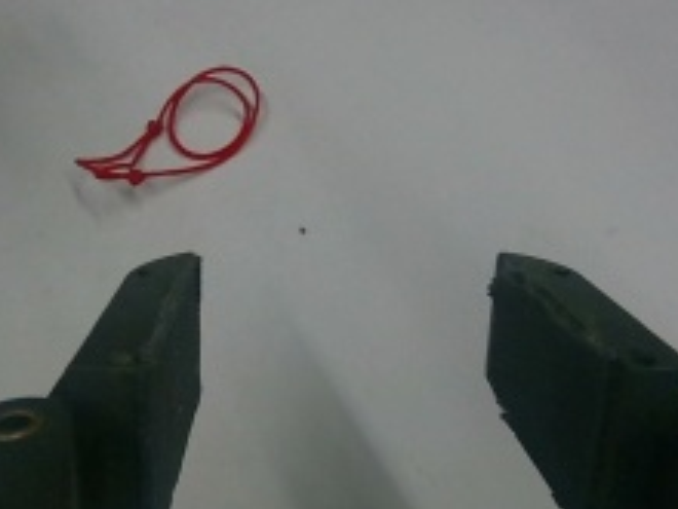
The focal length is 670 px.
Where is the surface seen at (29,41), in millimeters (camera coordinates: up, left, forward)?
(68, 99, 207)

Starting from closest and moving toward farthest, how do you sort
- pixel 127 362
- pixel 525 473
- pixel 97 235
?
pixel 127 362 < pixel 525 473 < pixel 97 235

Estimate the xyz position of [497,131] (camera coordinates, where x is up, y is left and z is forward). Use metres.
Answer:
(0.034, -0.043, 0.189)

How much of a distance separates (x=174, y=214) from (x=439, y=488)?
0.306 ft

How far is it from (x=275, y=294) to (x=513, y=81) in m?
0.097

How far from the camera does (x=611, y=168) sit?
18.3cm

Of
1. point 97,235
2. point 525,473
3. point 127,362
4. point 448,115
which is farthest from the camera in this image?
point 448,115

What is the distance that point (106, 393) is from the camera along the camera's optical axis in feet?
0.217

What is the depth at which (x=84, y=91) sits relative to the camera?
19.6 centimetres

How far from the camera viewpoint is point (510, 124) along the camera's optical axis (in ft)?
0.626

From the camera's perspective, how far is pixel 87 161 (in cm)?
17.9

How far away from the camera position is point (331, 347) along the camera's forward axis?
155mm

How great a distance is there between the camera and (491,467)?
14.1cm

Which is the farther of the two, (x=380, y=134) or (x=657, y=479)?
(x=380, y=134)

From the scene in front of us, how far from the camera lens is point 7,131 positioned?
187mm

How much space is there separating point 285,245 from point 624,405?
0.112m

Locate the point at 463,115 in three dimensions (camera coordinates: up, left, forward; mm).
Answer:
(39, -35, 193)

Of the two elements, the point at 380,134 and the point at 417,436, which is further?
the point at 380,134

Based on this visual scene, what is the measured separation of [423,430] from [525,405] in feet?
0.220

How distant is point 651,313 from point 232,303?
3.85 inches

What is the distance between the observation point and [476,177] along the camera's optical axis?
0.181 meters

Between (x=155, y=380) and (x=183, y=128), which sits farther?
(x=183, y=128)

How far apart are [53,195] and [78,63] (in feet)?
0.167
